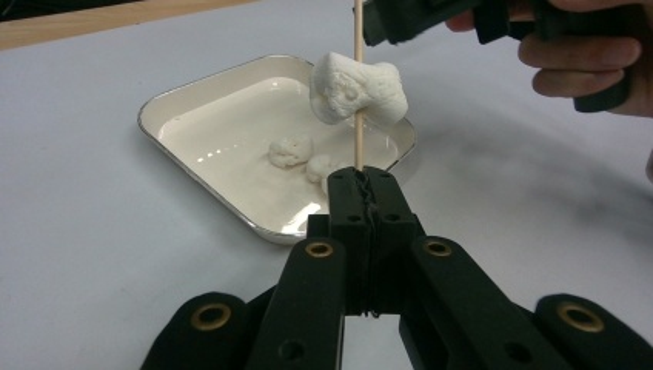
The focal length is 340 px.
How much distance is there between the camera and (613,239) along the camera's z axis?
0.232 meters

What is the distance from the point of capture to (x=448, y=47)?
0.411 m

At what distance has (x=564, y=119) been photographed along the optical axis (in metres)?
0.336

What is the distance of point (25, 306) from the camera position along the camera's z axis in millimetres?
146

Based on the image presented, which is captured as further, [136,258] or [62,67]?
[62,67]

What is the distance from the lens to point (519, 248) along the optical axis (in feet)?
0.698

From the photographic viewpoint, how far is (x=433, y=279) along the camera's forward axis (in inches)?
2.52

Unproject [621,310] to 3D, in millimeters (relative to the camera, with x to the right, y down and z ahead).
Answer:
(172, 73, 194)

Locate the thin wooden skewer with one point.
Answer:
[358, 131]

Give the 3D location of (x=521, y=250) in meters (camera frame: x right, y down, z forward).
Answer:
(0.124, 0.042, 0.212)

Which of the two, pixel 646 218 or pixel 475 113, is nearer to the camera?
pixel 646 218

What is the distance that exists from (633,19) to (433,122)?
0.143 meters

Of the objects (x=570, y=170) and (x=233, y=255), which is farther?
(x=570, y=170)

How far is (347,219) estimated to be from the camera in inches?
3.22

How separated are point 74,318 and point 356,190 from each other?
0.141 m

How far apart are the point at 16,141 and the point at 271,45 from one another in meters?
0.224

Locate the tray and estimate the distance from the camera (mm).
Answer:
(193, 88), 244 mm

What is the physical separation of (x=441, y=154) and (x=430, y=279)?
217 mm

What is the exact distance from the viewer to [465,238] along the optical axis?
8.32 inches
